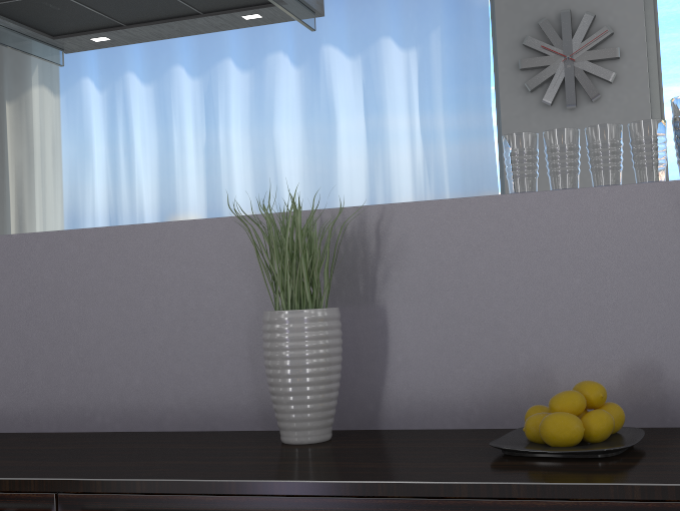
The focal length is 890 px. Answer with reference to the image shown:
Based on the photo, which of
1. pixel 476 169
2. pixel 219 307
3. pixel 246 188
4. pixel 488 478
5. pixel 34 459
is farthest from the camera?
pixel 246 188

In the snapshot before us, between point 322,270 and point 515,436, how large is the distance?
543 millimetres

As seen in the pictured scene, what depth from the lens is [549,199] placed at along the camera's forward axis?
1654mm

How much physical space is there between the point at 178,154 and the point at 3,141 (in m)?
1.26

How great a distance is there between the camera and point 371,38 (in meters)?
4.93

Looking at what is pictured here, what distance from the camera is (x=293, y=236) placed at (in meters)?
1.84

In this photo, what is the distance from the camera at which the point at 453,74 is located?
4750 mm

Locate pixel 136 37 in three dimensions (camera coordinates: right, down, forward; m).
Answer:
(-0.68, -0.73, 3.05)

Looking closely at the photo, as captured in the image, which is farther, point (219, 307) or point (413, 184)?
point (413, 184)

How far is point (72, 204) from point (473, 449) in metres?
4.53

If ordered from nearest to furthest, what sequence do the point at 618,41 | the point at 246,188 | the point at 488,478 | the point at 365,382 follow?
1. the point at 488,478
2. the point at 365,382
3. the point at 618,41
4. the point at 246,188

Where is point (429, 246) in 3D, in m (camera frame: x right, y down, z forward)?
(0.18, -0.02, 1.73)

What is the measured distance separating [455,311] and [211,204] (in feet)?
12.0

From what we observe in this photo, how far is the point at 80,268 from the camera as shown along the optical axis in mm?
2011

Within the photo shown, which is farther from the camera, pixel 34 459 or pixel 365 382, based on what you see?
pixel 365 382

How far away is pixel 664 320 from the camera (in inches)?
62.0

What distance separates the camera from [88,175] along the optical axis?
18.3 feet

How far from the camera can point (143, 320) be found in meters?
1.95

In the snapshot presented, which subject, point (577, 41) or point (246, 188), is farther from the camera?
point (246, 188)

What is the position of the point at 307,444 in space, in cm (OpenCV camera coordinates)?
(-6, 34, 163)

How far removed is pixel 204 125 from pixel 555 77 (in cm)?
205

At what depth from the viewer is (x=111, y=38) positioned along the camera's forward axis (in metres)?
3.06

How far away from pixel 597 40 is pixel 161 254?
313 centimetres
